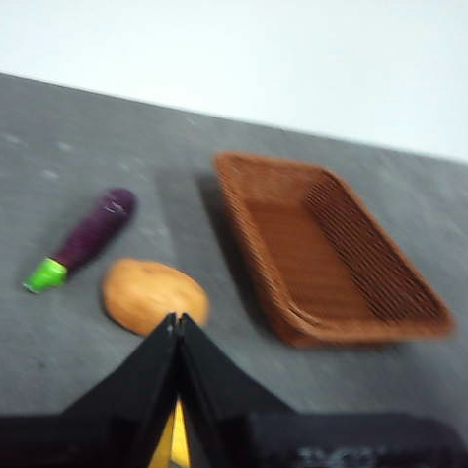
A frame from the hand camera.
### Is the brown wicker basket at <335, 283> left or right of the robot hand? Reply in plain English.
Aligning the TCP with the brown wicker basket at <335, 283> requires a shift to the right.

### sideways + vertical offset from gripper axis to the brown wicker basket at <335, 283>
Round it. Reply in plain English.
The in-plane displacement from the gripper axis to the brown wicker basket at <335, 283> amounts to 7 in to the right and 6 in down.

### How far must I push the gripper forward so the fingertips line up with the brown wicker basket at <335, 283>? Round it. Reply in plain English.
Along the gripper's pointing direction, the brown wicker basket at <335, 283> lies ahead of the fingertips by 14 in.

